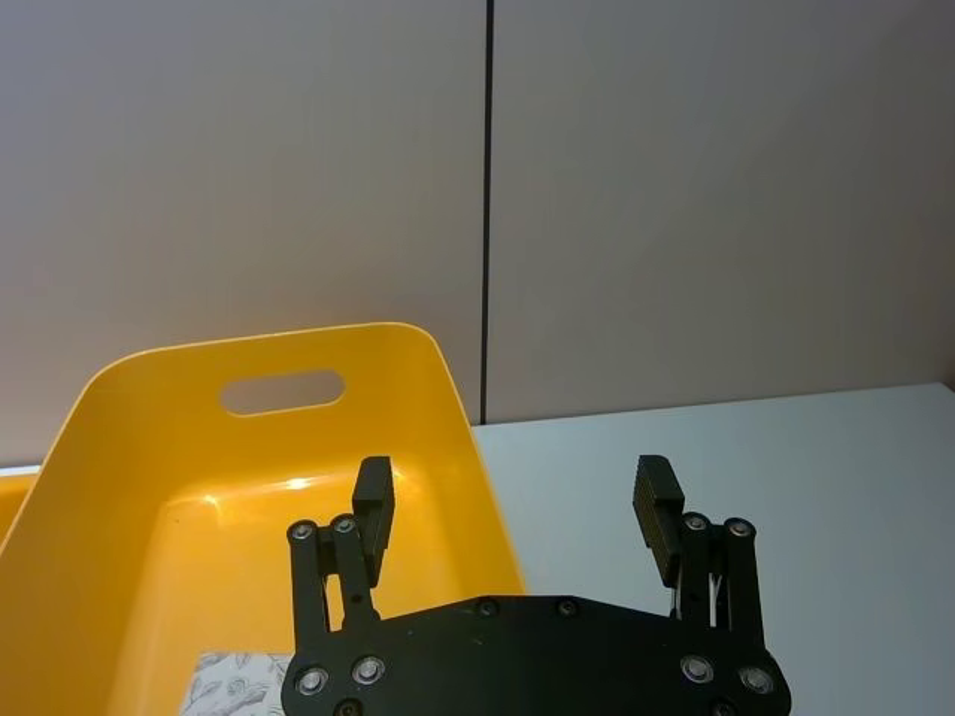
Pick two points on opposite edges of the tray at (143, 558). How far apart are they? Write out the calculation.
Real span ≈ 18.7 cm
Opposite edges: (159, 349), (265, 650)
Span in the image = sqrt((265 - 159)^2 + (650 - 349)^2) = 319 px
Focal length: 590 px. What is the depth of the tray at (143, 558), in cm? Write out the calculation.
Distance from the camera = focal length * real span / span in the image = 590 * 18.7 / 319 = 34.6 cm
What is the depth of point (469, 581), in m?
0.328
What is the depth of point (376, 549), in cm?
14.7
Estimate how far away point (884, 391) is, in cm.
51.4
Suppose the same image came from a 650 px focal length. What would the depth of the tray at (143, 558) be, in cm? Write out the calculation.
Distance from the camera = focal length * real span / span in the image = 650 * 18.7 / 319 = 38.1 cm
